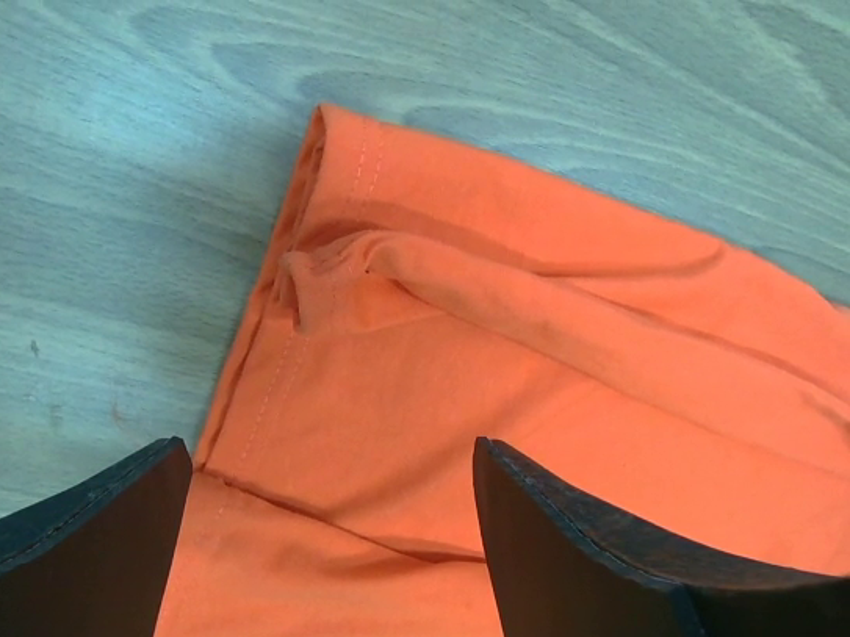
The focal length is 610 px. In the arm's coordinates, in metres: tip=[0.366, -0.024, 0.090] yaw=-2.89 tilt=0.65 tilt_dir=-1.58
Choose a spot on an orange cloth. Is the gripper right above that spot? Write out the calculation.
Orange cloth: pixel (451, 296)
Going straight down, the gripper lands at: (296, 376)
Gap right in the picture ≈ 0.054 m
Gap up in the picture ≈ 0.029 m
Picture right, in the arm's axes = (cos(yaw), sin(yaw)) = (cos(-2.89), sin(-2.89)) = (-0.969, -0.249)
Picture up, in the arm's axes = (-sin(yaw), cos(yaw)) = (0.249, -0.969)
Move = gap right × picture right + gap up × picture up = 0.054 × (-0.969, -0.249) + 0.029 × (0.249, -0.969) = (-0.045, -0.042) m
New position = tip + move = (0.366, -0.024) + (-0.045, -0.042) = (0.321, -0.066) m
Distance to move = √((-0.045)² + (-0.042)²) = 0.062 m
Lined up (within 0.02 m)? 0.062 ≥ 0.02, so no
